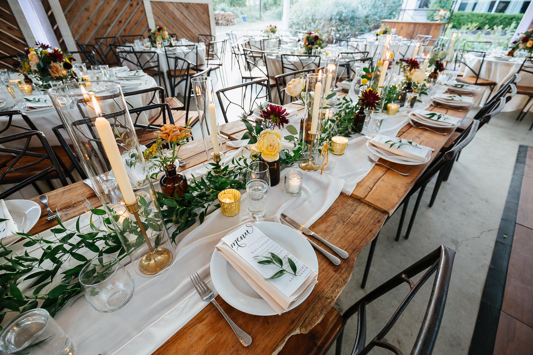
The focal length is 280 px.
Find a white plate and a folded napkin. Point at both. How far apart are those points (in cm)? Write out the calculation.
White plate: at (238, 284), depth ≈ 59.8 cm
Folded napkin: at (265, 283), depth ≈ 56.6 cm
Difference across the image ≈ 5.8 cm
Depth difference = 59.8 − 56.6 = 3.2 cm
Distance = √(difference across the image² + depth difference²) = √(5.8² + 3.2²) = 6.6 cm
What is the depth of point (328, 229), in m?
0.764
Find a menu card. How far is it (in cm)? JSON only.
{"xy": [263, 247], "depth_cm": 64.0}
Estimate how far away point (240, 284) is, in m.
0.599
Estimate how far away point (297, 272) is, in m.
0.580
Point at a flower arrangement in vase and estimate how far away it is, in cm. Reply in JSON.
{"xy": [169, 158], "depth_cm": 74.6}
